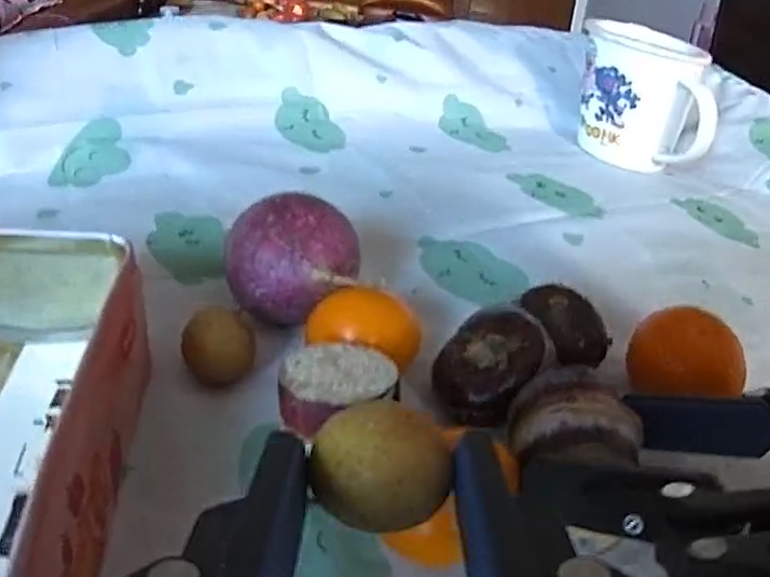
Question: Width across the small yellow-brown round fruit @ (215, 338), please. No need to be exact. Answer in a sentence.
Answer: A grasp on the small yellow-brown round fruit @ (215, 338) requires a jaw opening of about 1 inch.

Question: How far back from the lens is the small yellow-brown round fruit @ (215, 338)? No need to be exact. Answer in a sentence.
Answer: From where the picture was taken, the small yellow-brown round fruit @ (215, 338) is about 8 inches away.

